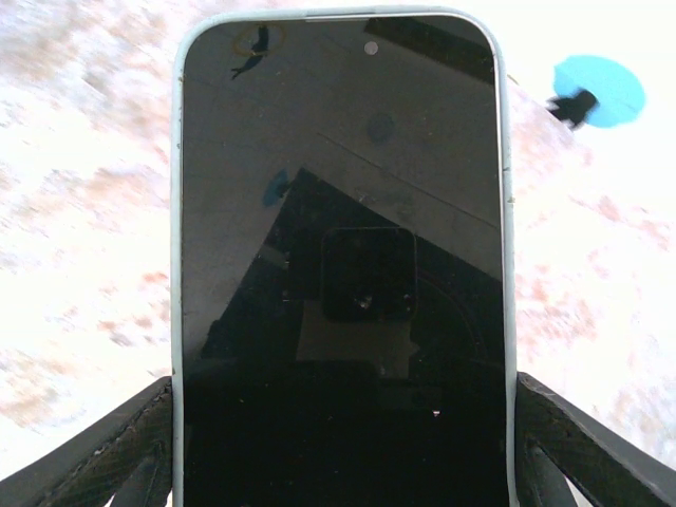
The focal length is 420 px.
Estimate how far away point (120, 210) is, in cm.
22.9
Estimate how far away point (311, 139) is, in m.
0.091
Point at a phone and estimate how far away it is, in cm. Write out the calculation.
Location: (343, 271)
Endpoints: (173, 258), (512, 256)
Apparent size = sqrt((512 - 173)**2 + (258 - 256)**2) = 339 px
Physical size ~ 7.3 cm
Distance = focal length * physical size / apparent size = 420 * 7.3 / 339 = 9.0 cm
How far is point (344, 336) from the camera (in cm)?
8.9
